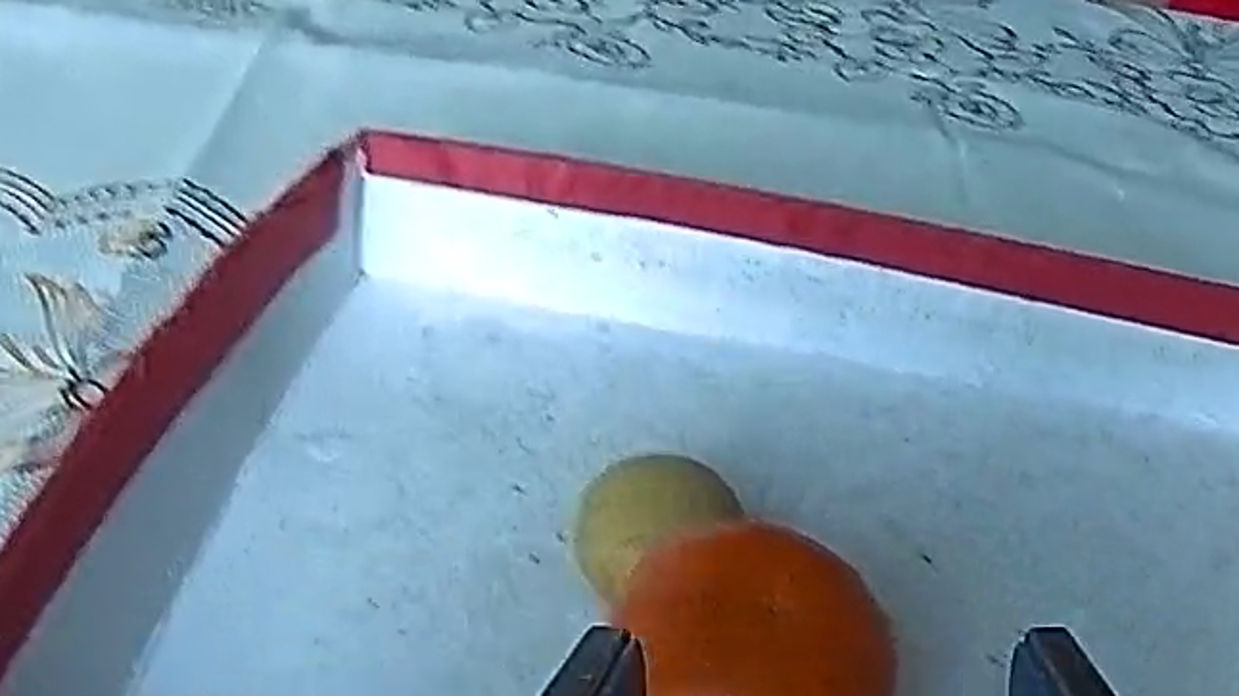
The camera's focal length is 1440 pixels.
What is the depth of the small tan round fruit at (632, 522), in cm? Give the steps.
True size ≈ 2.7 cm
Endpoints: (577, 562), (709, 467)
Apparent size = √((709 - 577)² + (562 - 467)²) = 163 px
Distance = focal length · true size / apparent size = 1440 · 2.7 / 163 = 23.9 cm
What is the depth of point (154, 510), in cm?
21.5
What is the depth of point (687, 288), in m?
0.307
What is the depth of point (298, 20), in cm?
41.9
